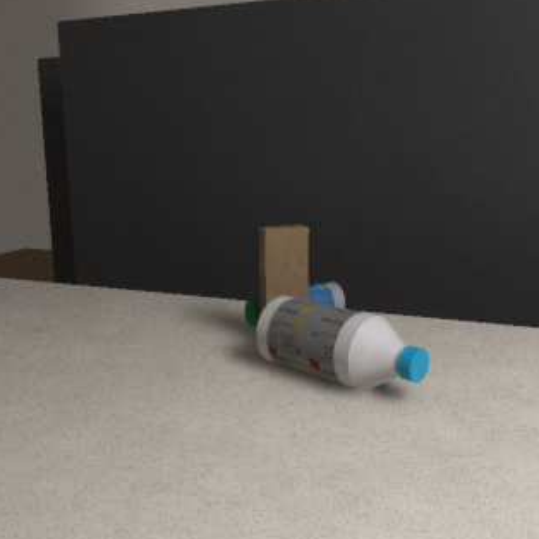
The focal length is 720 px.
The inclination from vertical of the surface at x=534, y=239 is 0°.
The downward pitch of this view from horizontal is 11°.
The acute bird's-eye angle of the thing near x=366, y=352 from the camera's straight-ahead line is 45°.
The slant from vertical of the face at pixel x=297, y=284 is 0°.
